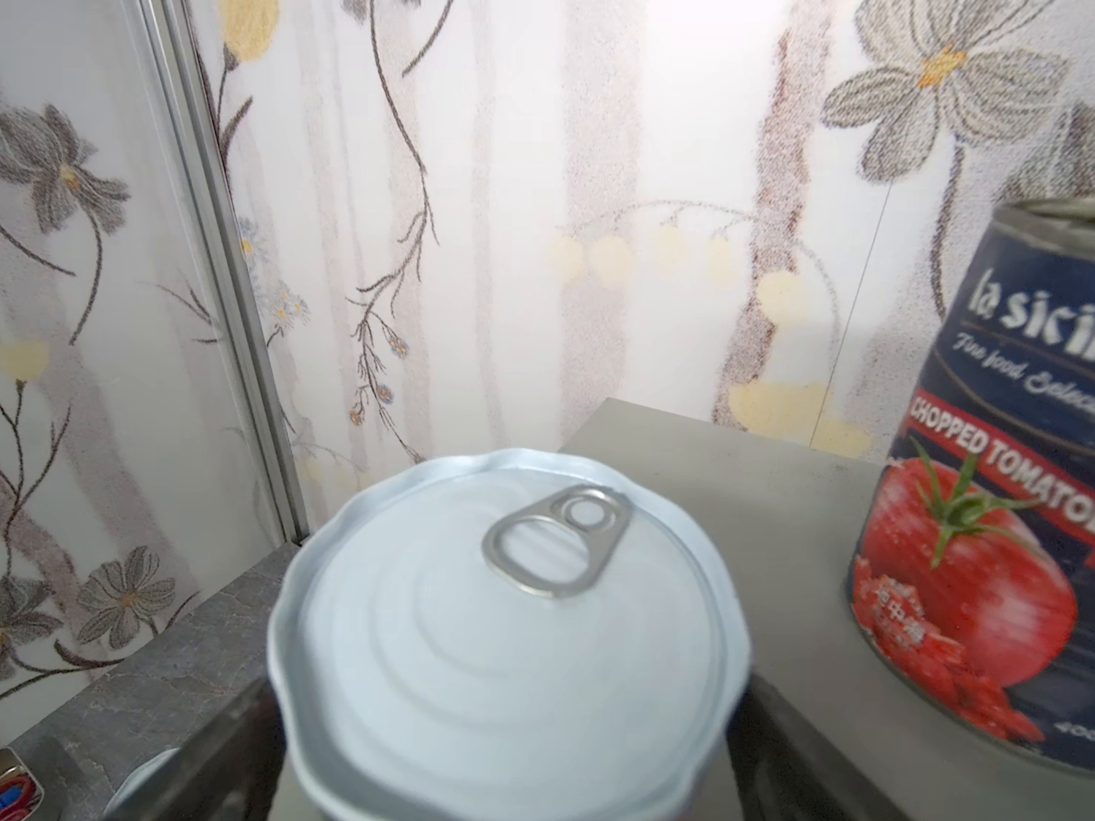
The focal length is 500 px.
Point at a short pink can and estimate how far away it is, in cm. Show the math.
Pixel: (511, 654)
Endpoints: (269, 664), (750, 664)
Apparent span = 750 - 269 = 481 px
Physical span ≈ 6.8 cm
Depth = focal length * physical span / apparent span = 500 * 6.8 / 481 = 7.1 cm
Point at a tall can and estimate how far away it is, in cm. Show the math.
Pixel: (1019, 578)
Endpoints: (1017, 206), (1017, 748)
Apparent span = 748 - 206 = 542 px
Physical span ≈ 11.9 cm
Depth = focal length * physical span / apparent span = 500 * 11.9 / 542 = 11.0 cm
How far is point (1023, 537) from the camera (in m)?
0.105
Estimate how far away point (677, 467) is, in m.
0.216
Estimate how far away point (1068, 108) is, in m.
0.231
